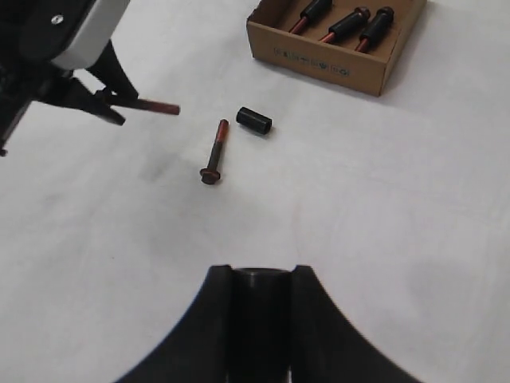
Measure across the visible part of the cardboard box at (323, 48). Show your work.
True span ~ 15.3 cm
Edge pixels: (250, 48), (403, 48)
Span in pixels = 403 - 250 = 153 px
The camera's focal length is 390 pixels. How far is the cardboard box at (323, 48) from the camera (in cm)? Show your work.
Distance = focal length * true span / span in pixels = 390 * 15.3 / 153 = 39.0 cm
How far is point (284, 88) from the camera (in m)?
0.40
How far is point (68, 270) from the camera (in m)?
0.35
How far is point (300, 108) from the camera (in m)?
0.38
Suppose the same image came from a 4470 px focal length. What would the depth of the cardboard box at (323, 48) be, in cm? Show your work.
Distance = focal length * true span / span in pixels = 4470 * 15.3 / 153 = 447.0 cm
